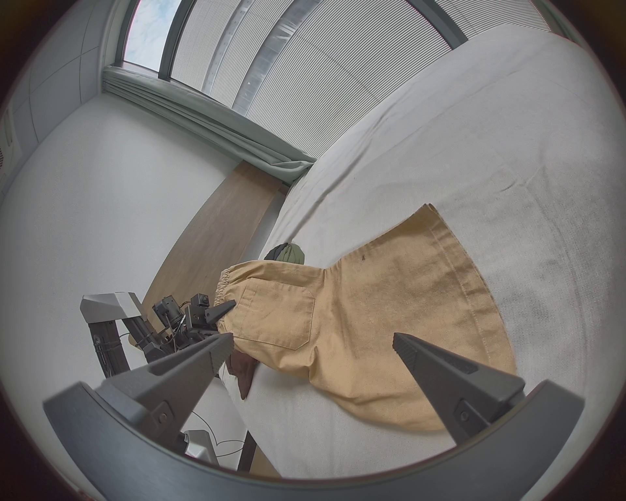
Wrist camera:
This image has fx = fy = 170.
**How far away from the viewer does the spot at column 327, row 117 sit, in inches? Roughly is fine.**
The spot at column 327, row 117 sits about 37 in away.

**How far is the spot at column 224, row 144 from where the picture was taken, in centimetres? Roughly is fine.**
Depth: 106 cm.

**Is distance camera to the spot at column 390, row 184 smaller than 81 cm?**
yep

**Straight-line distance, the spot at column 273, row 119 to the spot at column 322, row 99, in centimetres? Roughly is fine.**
roughly 38 cm

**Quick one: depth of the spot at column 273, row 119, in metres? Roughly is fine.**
1.01 m or so.

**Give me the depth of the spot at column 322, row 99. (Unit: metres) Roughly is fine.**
Roughly 0.85 m.

